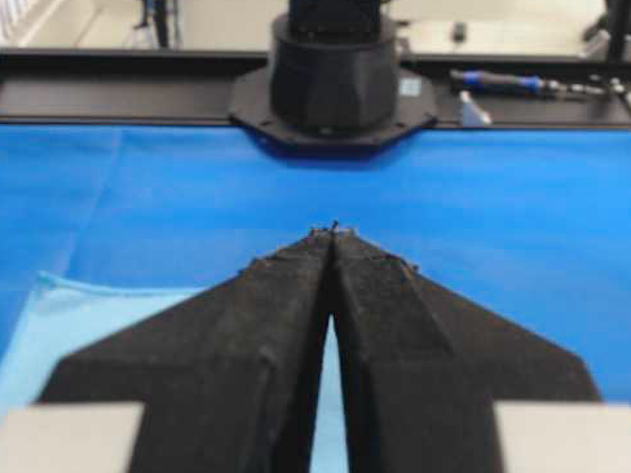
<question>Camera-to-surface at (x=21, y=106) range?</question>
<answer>862 mm</answer>
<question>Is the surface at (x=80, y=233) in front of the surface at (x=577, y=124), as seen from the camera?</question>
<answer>yes</answer>
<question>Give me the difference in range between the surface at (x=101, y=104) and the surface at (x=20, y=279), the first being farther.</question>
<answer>248 mm</answer>
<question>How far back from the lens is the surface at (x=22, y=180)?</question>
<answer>744 mm</answer>
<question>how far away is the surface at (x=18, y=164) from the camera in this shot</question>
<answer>768 mm</answer>
